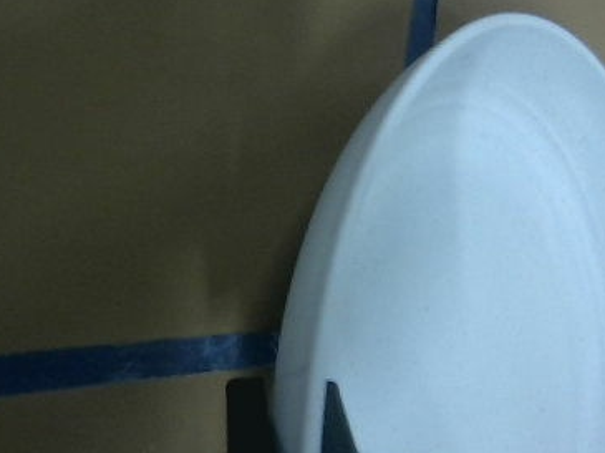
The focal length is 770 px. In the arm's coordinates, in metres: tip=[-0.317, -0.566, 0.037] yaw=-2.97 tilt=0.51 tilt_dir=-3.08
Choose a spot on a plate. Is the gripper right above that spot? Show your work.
Plate: pixel (488, 299)
Where the gripper would land: (193, 357)
Offset right in the image ≈ 0.086 m
Offset up in the image ≈ 0.004 m
Image right, in the arm's axes = (cos(yaw), sin(yaw)) = (cos(-2.97), sin(-2.97)) = (-0.985, -0.171)
Image up, in the arm's axes = (-sin(yaw), cos(yaw)) = (0.171, -0.985)
Move = offset right × image right + offset up × image up = 0.086 × (-0.985, -0.171) + 0.004 × (0.171, -0.985) = (-0.084, -0.019) m
New position = tip + move = (-0.317, -0.566) + (-0.084, -0.019) = (-0.401, -0.585) m
Distance to move = √((-0.084)² + (-0.019)²) = 0.086 m
Lined up (within 0.02 m)? 0.086 ≥ 0.02, so no
